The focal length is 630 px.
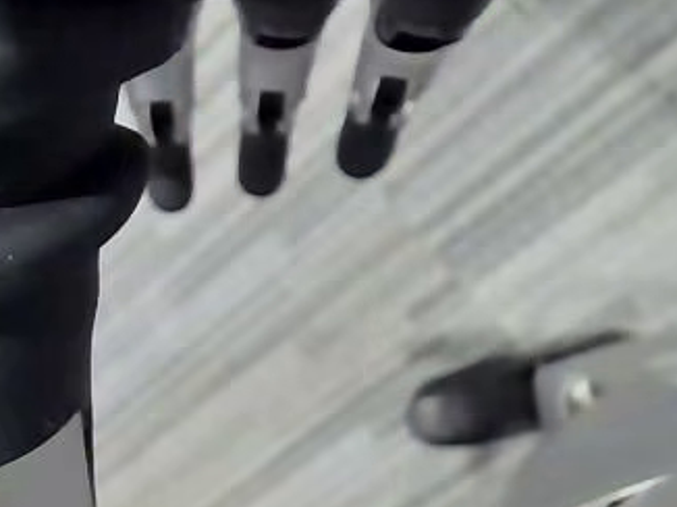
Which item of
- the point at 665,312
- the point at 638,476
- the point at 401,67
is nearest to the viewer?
the point at 401,67

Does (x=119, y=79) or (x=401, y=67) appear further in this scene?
(x=401, y=67)

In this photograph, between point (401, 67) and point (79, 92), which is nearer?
point (79, 92)

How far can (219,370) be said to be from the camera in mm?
654

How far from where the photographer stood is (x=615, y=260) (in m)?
0.588

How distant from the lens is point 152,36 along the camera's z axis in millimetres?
58

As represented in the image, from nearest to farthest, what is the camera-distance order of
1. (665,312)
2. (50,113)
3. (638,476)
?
(50,113) < (638,476) < (665,312)

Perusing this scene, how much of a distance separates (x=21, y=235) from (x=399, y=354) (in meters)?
0.576

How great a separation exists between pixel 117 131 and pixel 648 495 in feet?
0.860

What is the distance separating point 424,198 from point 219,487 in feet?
1.171

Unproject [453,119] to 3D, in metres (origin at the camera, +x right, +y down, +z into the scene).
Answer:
(0.104, -0.126, 0.632)

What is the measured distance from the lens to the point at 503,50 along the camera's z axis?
24.78 inches

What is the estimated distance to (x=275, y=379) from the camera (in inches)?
25.15

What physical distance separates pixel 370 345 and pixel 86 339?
563 mm

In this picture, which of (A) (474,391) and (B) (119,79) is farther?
(A) (474,391)

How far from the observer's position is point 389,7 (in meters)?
0.110

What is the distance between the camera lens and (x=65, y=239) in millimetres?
57

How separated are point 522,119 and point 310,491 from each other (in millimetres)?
400

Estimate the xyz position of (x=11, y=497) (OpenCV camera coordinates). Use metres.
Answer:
(-0.037, 0.028, 0.066)

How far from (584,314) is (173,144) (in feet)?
1.627

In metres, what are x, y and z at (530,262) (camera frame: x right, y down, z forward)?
(0.164, 0.009, 0.601)

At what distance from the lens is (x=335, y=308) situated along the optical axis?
634 mm

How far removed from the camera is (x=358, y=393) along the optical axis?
2.034ft
